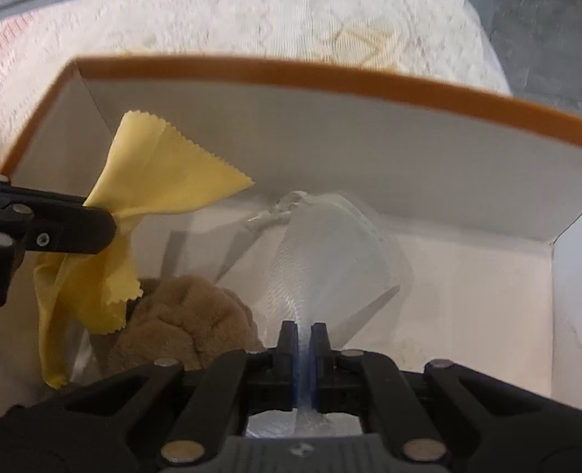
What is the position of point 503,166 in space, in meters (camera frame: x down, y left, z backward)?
(-0.034, -0.103, -0.179)

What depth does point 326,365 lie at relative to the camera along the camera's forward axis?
0.329 feet

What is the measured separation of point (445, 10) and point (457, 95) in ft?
0.89

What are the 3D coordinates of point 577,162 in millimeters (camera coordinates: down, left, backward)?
(-36, -138, -162)

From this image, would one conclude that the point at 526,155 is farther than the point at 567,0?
No

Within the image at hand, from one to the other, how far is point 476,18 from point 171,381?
419 mm

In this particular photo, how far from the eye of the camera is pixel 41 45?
1.191ft

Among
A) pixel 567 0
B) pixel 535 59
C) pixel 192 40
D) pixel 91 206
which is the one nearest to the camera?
pixel 91 206

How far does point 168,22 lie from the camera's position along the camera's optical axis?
35.4 centimetres

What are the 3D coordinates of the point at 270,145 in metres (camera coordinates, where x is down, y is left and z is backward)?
(-0.046, 0.010, -0.205)

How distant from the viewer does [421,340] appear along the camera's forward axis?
0.21 meters

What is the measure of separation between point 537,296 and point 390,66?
21.0 cm

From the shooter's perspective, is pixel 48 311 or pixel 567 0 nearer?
pixel 48 311

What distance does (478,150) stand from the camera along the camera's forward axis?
0.17m

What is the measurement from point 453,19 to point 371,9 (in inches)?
3.26

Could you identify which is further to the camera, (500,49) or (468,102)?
(500,49)

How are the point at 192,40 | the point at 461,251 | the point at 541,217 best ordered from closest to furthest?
the point at 541,217 < the point at 461,251 < the point at 192,40

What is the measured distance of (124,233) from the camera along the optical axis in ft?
0.50

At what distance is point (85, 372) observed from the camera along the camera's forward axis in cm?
20.1

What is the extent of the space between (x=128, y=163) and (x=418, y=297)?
0.550 ft

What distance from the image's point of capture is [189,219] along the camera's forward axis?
0.25 m

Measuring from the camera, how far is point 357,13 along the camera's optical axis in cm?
34.5

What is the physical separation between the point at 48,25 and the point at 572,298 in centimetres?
56.9
